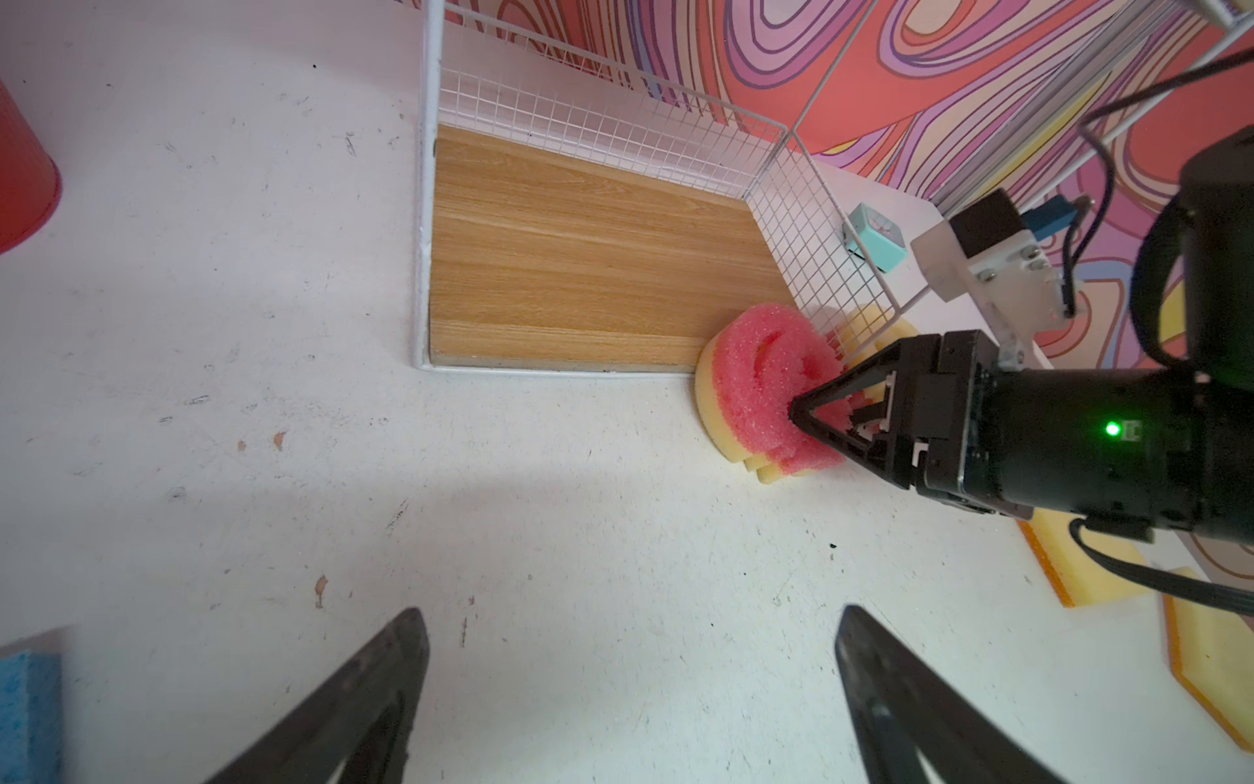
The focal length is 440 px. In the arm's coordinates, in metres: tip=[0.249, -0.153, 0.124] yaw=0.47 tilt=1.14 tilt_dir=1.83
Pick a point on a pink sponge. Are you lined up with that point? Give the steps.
Pink sponge: at (768, 357)
Going straight down, the gripper lands at: (512, 684)
Offset right in the picture ≈ 0.123 m
Offset up in the picture ≈ 0.158 m
Picture right, in the arm's axes = (cos(yaw), sin(yaw)) = (cos(0.47), sin(0.47)) = (0.892, 0.453)
Picture up, in the arm's axes = (-sin(yaw), cos(yaw)) = (-0.453, 0.892)
Move = offset right · picture right + offset up · picture up = 0.123 · (0.892, 0.453) + 0.158 · (-0.453, 0.892) = (0.038, 0.197) m
Target = tip + move = (0.249, -0.153) + (0.038, 0.197) = (0.287, 0.044) m
Length of the move = √(0.038² + 0.197²) = 0.201 m
Lined up (within 0.02 m)? 0.201 ≥ 0.02, so no
